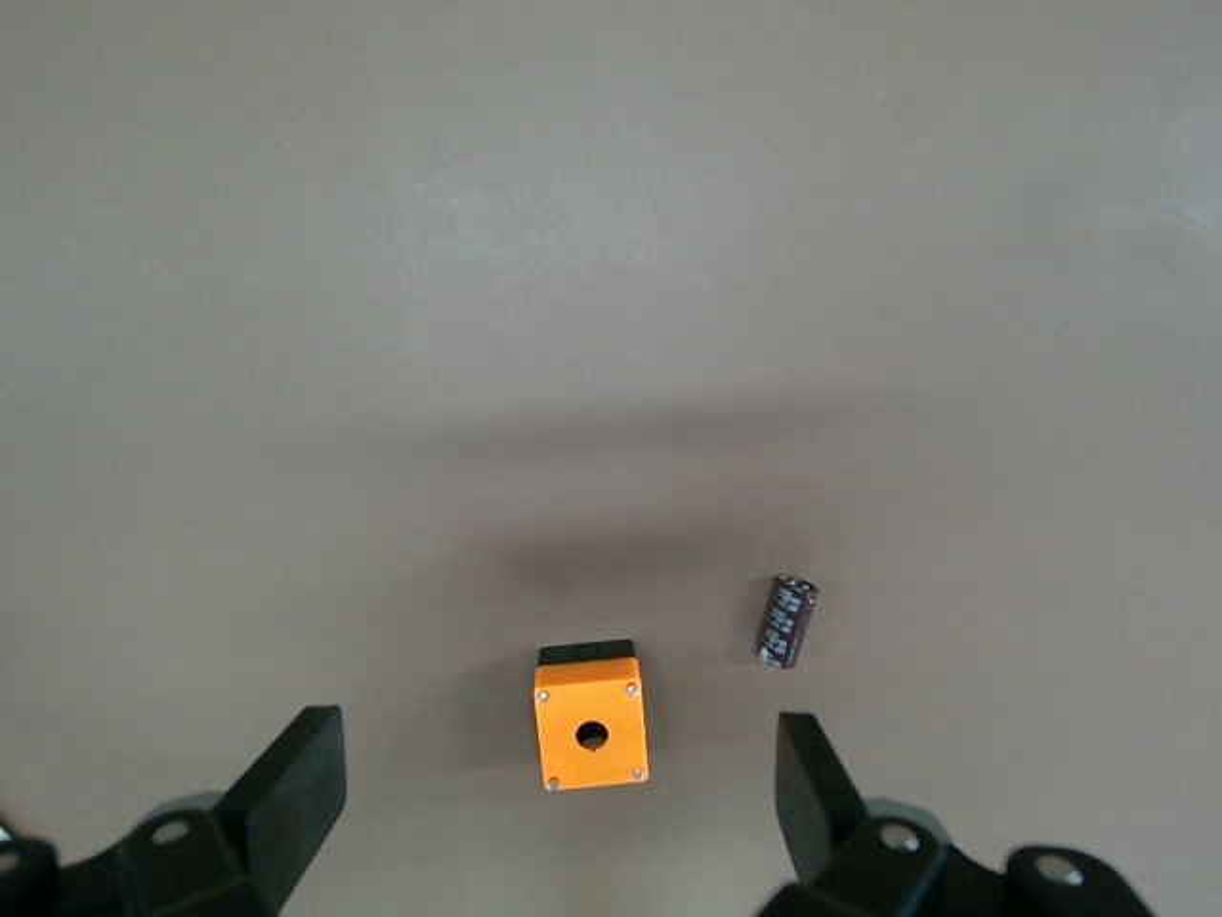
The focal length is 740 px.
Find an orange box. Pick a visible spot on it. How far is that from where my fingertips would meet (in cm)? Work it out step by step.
Where the fingertips would meet: pixel (567, 730), depth ≈ 16.4 cm
Orange box: pixel (587, 682), depth ≈ 49.6 cm
Forward = object depth - fingertip depth = 49.6 - 16.4 = 33.2 cm
Right of the fingertips ≈ -0.8 cm
Down from the fingertips ≈ 8.9 cm
Straight-line distance = √(forward² + right² + down²) = √(33.2² + (-0.8)² + 8.9²) = 34.4 cm
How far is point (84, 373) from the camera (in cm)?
49.5
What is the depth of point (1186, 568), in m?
0.565
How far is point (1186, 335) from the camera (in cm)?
52.9
